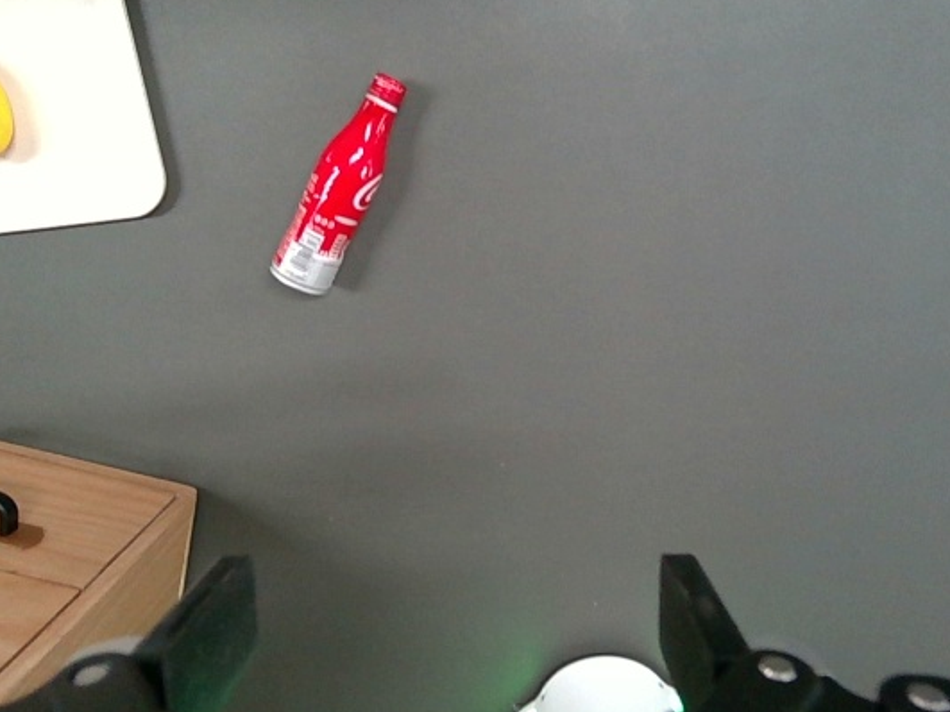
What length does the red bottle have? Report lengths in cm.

Approximately 18.8 cm.

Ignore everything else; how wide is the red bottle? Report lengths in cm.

Approximately 4.9 cm.

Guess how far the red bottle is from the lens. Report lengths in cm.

Approximately 55.1 cm.

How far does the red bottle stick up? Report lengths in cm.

Approximately 4.9 cm.

